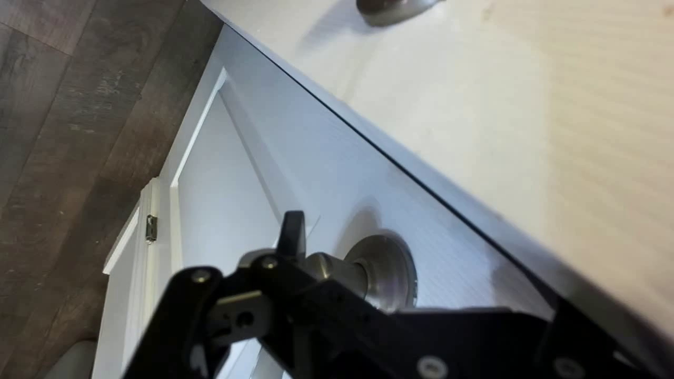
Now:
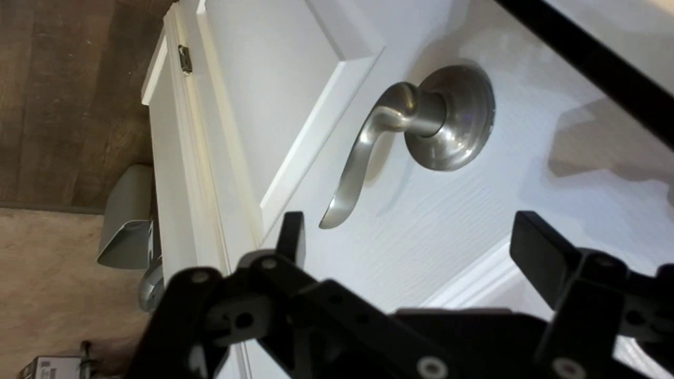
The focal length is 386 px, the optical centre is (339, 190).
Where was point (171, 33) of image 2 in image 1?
[145, 204]
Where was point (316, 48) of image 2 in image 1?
[262, 218]
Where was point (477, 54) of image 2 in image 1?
[396, 224]
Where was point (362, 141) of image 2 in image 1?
hidden
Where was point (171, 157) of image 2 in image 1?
[116, 331]
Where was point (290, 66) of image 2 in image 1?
[239, 235]
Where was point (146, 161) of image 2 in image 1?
[94, 336]
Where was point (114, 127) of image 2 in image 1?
[68, 297]
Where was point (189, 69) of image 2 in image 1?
[154, 238]
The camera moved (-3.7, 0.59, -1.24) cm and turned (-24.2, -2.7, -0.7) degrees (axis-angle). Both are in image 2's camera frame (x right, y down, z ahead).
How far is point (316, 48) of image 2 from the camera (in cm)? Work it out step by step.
Same point in image 1: (262, 218)
Lens distortion: small
Without the rotation = (262, 218) rotated by (24.2, 2.7, 0.7) degrees = (278, 49)
Disparity in x = 278 - 316 = -38 px
Pixels from centre = 278 - 339 = -61 px
Depth = (focal length * move right - pixels from centre * move ahead) / disparity = (386 * (-3.7) - (-61) * (-1.24)) / (-38) = (-1428.2 - 75.64) / (-38) = -1503.84 / (-38) = 39.6 cm
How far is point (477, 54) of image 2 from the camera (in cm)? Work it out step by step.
Same point in image 1: (396, 224)
Lens distortion: small
Without the rotation = (396, 224) rotated by (24.2, 2.7, 0.7) degrees = (419, 56)
Disparity in x = 419 - 477 = -58 px
Pixels from centre = 419 - 339 = 80 px
Depth = (focal length * move right - pixels from centre * move ahead) / disparity = (386 * (-3.7) - 80 * (-1.24)) / (-58) = (-1428.2 - (-99.2)) / (-58) = -1329 / (-58) = 22.9 cm
